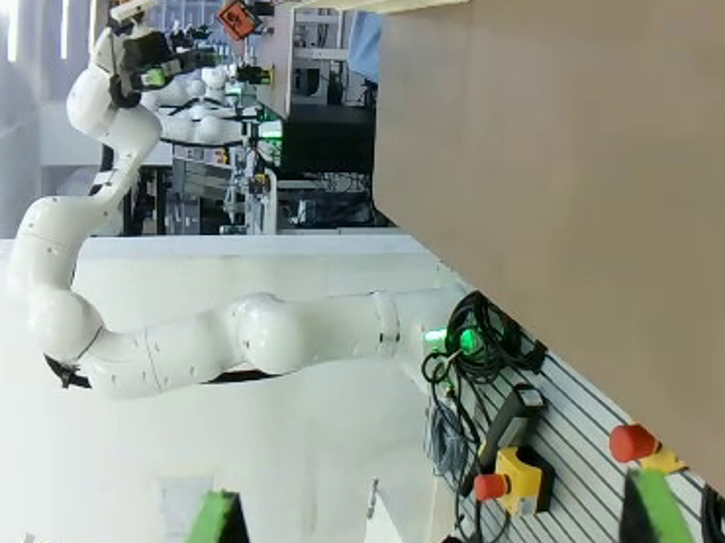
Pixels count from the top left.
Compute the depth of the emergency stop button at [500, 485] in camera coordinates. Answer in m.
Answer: 0.944 metres
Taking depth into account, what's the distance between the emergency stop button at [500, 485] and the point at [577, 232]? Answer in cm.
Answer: 43.4 centimetres
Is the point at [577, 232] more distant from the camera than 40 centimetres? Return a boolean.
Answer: true
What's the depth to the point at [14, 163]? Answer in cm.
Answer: 481.0 centimetres
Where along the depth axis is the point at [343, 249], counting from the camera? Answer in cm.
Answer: 211.3 centimetres
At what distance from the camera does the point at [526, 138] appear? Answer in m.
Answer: 0.757 metres
